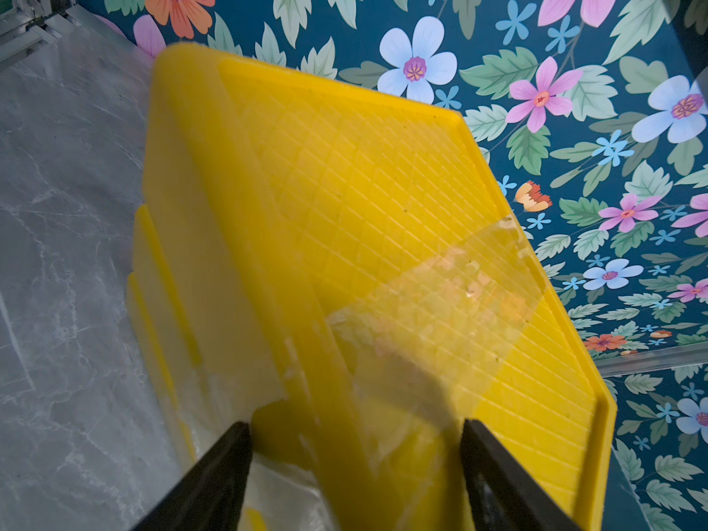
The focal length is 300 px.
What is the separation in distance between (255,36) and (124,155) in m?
0.180

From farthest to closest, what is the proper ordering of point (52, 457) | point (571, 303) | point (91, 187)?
point (571, 303) > point (91, 187) > point (52, 457)

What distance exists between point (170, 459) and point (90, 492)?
0.044 meters

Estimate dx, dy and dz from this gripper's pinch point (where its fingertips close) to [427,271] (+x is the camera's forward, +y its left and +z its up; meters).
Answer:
(0.017, -0.025, 0.049)

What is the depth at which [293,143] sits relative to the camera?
97 millimetres

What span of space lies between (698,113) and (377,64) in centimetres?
35.8

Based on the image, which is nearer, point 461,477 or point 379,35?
point 461,477

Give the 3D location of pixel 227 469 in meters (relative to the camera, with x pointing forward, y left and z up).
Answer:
(0.076, 0.032, -0.049)

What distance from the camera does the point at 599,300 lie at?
0.585 meters

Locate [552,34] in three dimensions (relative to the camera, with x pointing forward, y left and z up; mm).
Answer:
(287, -196, 213)

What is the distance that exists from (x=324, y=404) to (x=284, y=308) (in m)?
0.023

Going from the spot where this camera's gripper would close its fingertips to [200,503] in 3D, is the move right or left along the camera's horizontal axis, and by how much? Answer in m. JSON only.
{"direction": "left", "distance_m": 0.036}

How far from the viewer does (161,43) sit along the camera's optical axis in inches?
13.67

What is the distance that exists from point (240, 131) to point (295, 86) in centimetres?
3.6

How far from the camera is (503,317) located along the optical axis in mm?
134

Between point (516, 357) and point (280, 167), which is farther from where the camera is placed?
point (516, 357)

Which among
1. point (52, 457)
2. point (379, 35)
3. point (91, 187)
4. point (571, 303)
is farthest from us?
point (571, 303)

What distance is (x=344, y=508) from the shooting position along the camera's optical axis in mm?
66

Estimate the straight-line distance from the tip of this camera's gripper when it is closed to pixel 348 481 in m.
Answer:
0.029

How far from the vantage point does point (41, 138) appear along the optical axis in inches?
10.08

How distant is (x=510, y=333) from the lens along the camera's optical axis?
133 mm

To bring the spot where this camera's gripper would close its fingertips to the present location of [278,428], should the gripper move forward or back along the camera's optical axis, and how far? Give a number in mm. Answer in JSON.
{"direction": "back", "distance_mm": 19}

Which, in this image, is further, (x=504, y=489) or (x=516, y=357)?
(x=516, y=357)

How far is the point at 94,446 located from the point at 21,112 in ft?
0.859

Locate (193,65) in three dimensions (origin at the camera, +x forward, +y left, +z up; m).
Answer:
(0.085, 0.045, 0.053)

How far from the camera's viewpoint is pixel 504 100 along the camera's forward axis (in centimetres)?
33.8

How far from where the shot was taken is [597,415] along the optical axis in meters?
0.161
